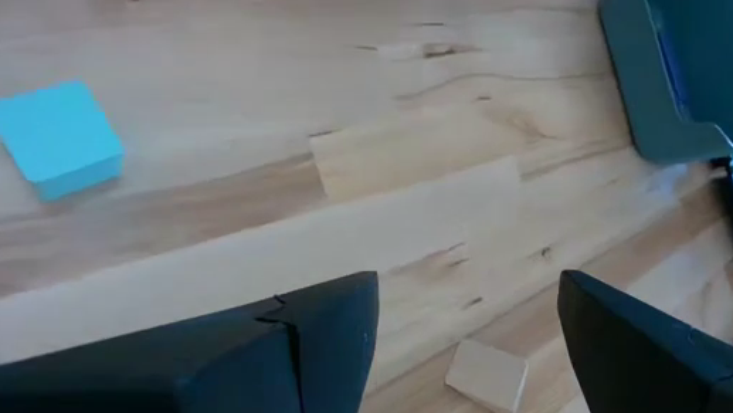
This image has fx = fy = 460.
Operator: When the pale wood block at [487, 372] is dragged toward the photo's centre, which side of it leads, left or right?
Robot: left
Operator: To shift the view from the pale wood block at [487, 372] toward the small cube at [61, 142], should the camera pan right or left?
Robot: left
